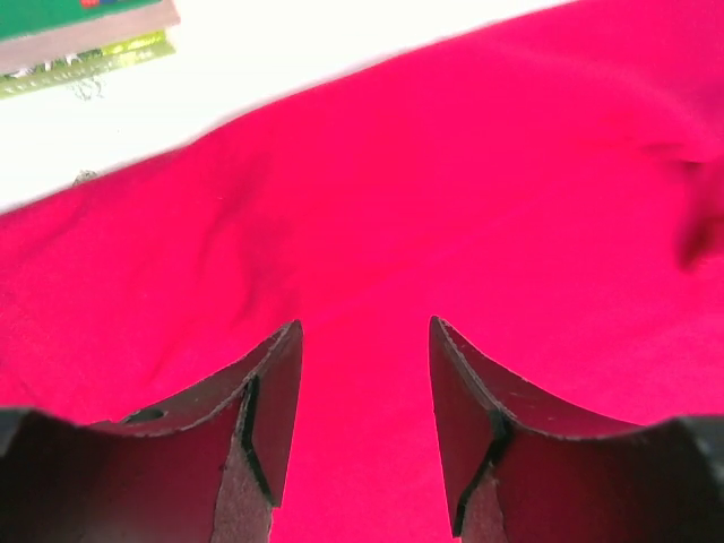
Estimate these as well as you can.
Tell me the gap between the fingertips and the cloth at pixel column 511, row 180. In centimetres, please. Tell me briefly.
It measures 14.2cm.

